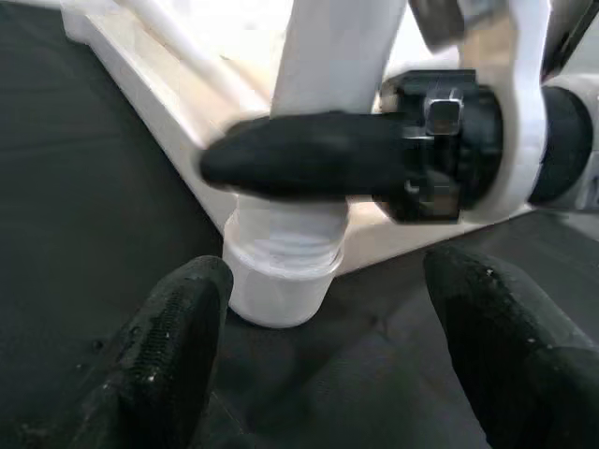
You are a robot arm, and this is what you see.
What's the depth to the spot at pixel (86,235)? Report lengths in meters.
0.223
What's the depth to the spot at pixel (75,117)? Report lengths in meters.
0.318
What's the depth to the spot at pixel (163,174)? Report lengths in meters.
0.278
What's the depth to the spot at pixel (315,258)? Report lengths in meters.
0.175
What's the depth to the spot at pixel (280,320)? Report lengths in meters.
0.199
